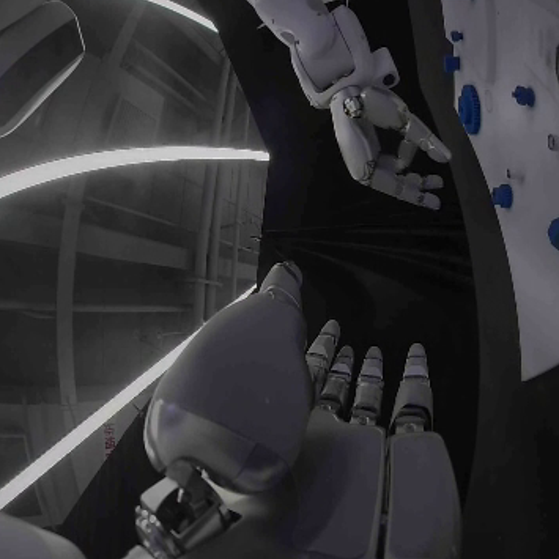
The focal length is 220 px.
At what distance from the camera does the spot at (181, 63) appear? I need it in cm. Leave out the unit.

214

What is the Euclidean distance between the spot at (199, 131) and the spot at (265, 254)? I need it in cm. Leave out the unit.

226

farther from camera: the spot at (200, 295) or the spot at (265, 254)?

spot at (200, 295)

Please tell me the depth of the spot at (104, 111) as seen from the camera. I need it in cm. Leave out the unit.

147

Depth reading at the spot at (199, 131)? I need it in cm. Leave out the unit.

265

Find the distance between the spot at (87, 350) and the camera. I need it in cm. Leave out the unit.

156

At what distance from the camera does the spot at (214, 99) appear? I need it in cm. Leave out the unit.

275

